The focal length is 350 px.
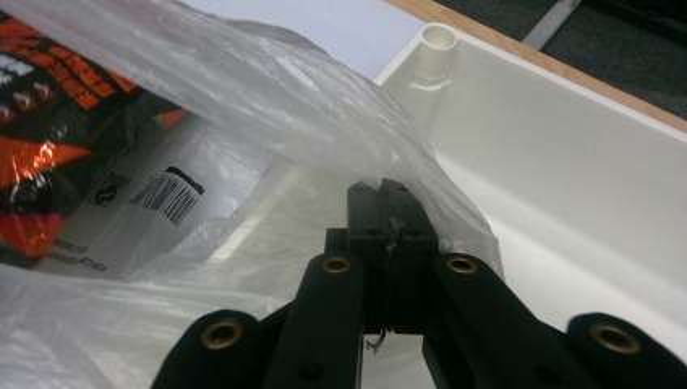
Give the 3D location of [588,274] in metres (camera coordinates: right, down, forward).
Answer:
(0.141, 0.046, 0.200)

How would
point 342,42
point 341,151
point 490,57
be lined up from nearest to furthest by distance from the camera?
point 341,151 < point 490,57 < point 342,42

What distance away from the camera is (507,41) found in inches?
12.55

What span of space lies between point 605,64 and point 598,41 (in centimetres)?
11.7

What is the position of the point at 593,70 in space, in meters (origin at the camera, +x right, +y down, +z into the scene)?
(0.857, -0.422, 1.194)

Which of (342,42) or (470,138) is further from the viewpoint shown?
(342,42)

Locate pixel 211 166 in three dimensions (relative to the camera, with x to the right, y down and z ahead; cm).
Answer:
(-8.2, -1.7, 21.9)

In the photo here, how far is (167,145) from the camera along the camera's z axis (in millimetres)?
217

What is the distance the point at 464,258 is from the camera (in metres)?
0.075

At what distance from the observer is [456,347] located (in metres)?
0.066

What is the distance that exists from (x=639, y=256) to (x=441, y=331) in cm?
19.2

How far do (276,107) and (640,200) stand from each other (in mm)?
184

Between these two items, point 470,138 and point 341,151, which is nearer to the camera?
point 341,151

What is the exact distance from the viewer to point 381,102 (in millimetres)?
138

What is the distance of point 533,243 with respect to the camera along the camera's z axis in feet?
0.677

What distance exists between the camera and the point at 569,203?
198 mm

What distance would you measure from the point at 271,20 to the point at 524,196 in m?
0.235

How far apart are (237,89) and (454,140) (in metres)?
0.135

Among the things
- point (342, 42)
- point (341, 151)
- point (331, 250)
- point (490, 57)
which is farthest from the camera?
point (342, 42)

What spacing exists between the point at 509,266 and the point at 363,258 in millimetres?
153

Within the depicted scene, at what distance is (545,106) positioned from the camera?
0.171 metres

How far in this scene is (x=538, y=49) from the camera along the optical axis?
1179 millimetres

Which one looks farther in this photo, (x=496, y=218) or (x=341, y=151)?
(x=496, y=218)
